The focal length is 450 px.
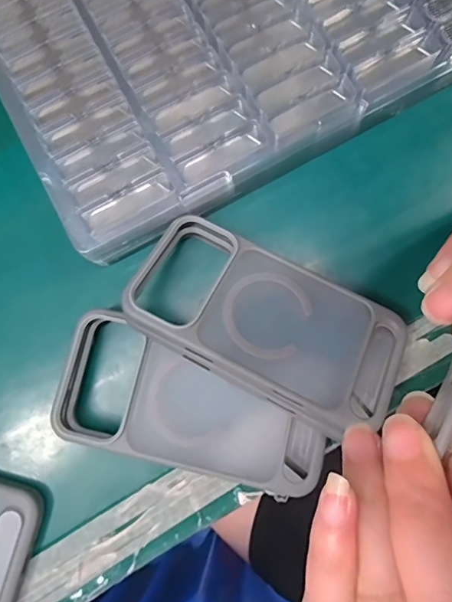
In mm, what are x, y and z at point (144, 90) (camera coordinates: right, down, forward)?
(-54, -141, 291)

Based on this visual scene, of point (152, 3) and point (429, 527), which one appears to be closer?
point (429, 527)

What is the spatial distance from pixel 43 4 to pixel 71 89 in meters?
0.066

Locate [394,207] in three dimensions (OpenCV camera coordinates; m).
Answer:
(0.126, -0.070, 0.324)

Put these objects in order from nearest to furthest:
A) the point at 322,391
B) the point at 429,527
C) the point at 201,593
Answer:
the point at 429,527
the point at 322,391
the point at 201,593

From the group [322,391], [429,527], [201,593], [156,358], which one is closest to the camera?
[429,527]

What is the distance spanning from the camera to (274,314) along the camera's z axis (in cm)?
27.5

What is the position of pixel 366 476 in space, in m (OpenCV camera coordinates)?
(0.041, 0.050, 0.134)

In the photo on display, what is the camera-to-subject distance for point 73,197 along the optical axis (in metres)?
0.291

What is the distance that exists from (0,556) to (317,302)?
9.71 inches

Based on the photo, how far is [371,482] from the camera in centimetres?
13.2

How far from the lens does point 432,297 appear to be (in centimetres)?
13.3

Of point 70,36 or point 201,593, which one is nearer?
point 70,36

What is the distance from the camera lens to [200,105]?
290 millimetres

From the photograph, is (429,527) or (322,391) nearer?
(429,527)

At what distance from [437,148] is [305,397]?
207mm

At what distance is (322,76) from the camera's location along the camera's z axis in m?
0.287

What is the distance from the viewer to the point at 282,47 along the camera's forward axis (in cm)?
29.2

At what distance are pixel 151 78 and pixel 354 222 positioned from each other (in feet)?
0.580

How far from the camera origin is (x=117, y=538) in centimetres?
31.0

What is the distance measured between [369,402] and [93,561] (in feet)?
0.661

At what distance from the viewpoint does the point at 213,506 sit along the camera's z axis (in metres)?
0.308

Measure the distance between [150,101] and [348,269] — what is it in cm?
18.4
